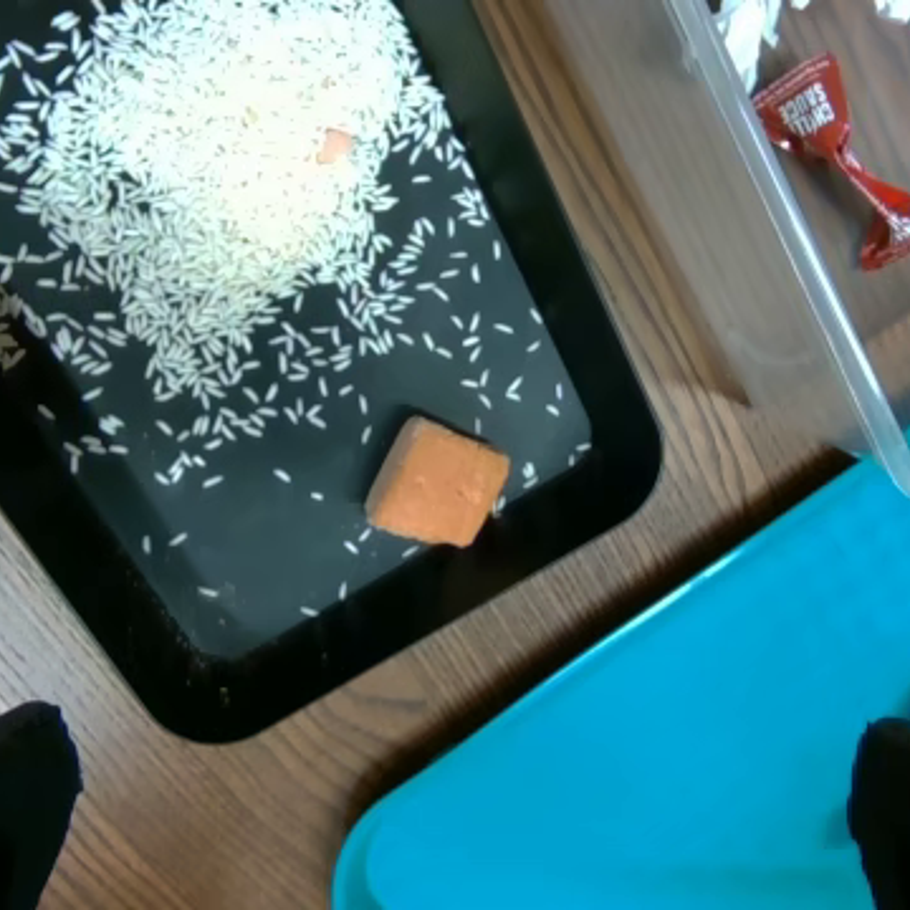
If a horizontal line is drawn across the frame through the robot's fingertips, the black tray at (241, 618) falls above it.
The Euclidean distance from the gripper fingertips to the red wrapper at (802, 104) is 26.5 cm.
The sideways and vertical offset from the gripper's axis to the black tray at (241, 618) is 8.0 cm left and 10.8 cm down.
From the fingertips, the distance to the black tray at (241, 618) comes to 21.4 cm.
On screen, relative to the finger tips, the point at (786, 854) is lower.
